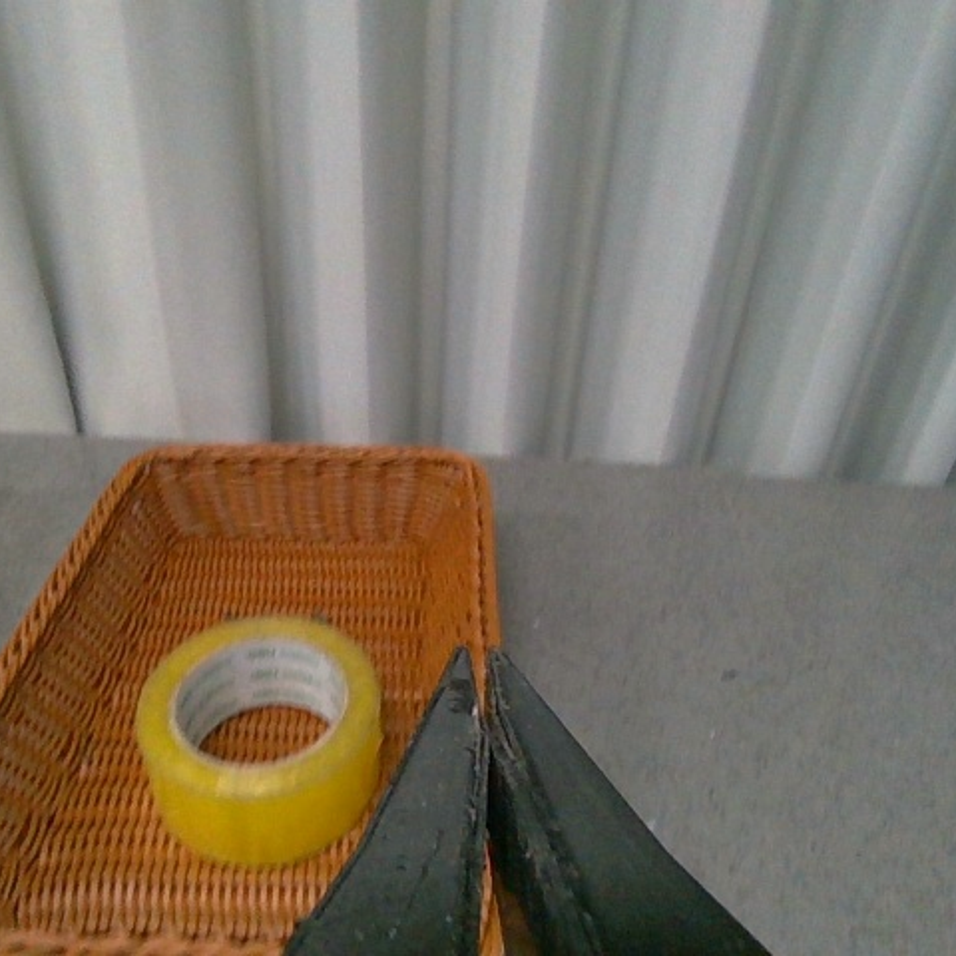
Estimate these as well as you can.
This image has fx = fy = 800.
If the robot was trying to centre the tape, did its aim overshoot to the right?
yes

If a grasp were aimed at the exact centre of this view, on which side of the tape would the gripper close, right or left?
right

